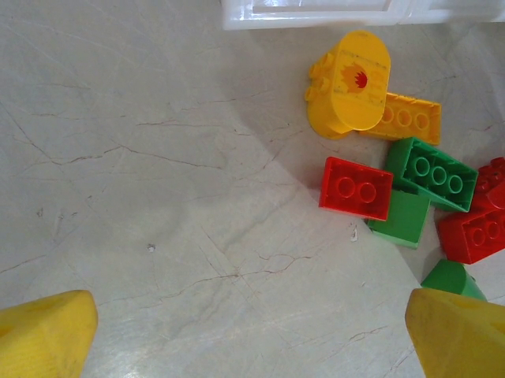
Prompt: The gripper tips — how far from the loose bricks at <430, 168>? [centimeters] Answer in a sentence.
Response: The loose bricks at <430, 168> sits 18.3 centimetres from the gripper's fingertips.

